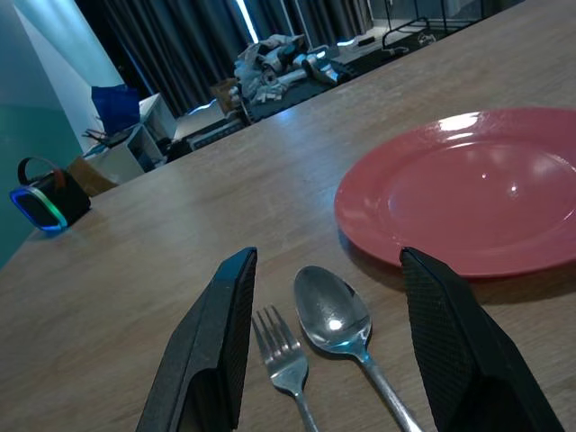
<question>Which is the closer of the two, the surface at (560,279) or the surface at (208,238)?
1) the surface at (560,279) 2) the surface at (208,238)</question>
<answer>1)</answer>
<question>Please report the distance between the lens and the surface at (160,327).
1) 8.2 cm 2) 52.0 cm 3) 15.2 cm 4) 28.1 cm</question>
<answer>4)</answer>
<question>Tell me how far it is between the surface at (560,279) and the surface at (208,238).
1) 28.0 cm 2) 15.8 cm 3) 8.9 cm</question>
<answer>1)</answer>
<question>What is the distance between the camera and the surface at (57,177)?
1) 26.1 cm 2) 55.9 cm</question>
<answer>2)</answer>
<question>Report the depth value at the surface at (334,154).
1) 41.3 cm 2) 22.0 cm</question>
<answer>1)</answer>
<question>how much farther is the surface at (493,40) compared to the surface at (458,162)
1) 87.6 cm 2) 43.8 cm 3) 21.9 cm 4) 175.5 cm</question>
<answer>3)</answer>
